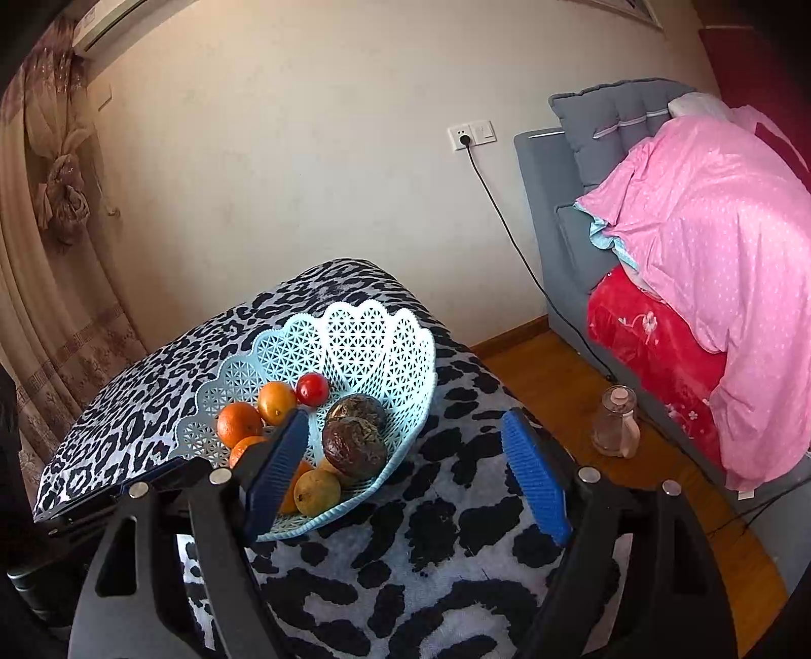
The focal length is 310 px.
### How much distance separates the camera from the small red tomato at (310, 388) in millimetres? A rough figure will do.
246

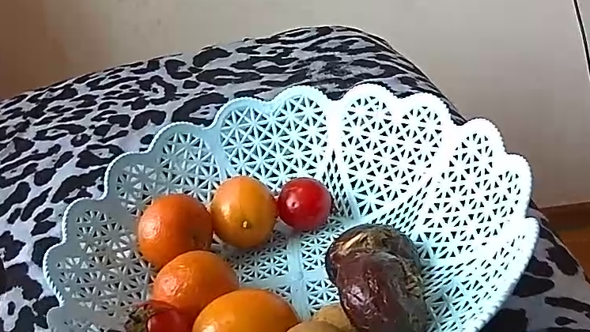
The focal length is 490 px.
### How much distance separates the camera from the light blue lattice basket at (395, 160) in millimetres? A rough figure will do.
272

